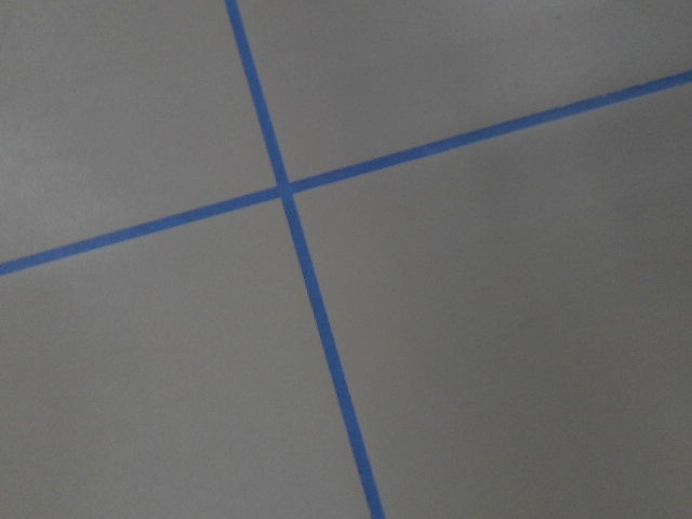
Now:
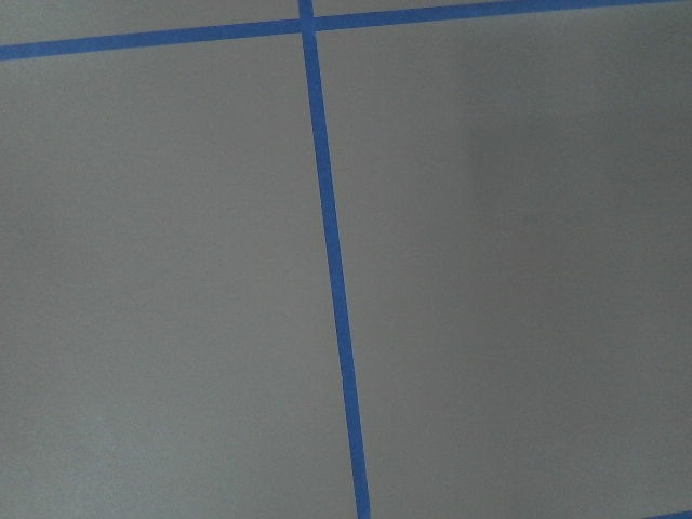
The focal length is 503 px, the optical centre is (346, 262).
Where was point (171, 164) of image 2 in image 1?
[181, 331]
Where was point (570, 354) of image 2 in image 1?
[594, 456]
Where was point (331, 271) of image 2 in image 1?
[339, 408]
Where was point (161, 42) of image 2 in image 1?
[163, 227]
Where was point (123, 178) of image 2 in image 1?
[141, 351]
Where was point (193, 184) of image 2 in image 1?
[202, 346]
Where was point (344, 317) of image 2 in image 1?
[359, 451]
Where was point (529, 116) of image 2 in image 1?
[499, 230]
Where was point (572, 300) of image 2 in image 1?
[583, 399]
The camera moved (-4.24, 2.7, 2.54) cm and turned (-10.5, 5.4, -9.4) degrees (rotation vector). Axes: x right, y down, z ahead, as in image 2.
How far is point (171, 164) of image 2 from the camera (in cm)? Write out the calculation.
Same point in image 1: (181, 331)
Lens distortion: small
With the camera's turn undone = (181, 331) rotated by (10.5, -5.4, 9.4) degrees = (126, 207)
Disparity in x = 126 - 171 = -45 px
Pixels from centre = 126 - 346 = -220 px
Depth = (focal length * move right - pixels from centre * move ahead) / disparity = (503 * (-4.24) - (-220) * 2.54) / (-45) = (-2132.72 - (-558.8)) / (-45) = -1573.92 / (-45) = 35.0 cm
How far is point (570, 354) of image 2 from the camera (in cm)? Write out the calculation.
Same point in image 1: (594, 456)
Lens distortion: small
With the camera's turn undone = (594, 456) rotated by (10.5, -5.4, 9.4) degrees = (502, 381)
Disparity in x = 502 - 570 = -68 px
Pixels from centre = 502 - 346 = 156 px
Depth = (focal length * move right - pixels from centre * move ahead) / disparity = (503 * (-4.24) - 156 * 2.54) / (-68) = (-2132.72 - 396.24) / (-68) = -2528.96 / (-68) = 37.2 cm
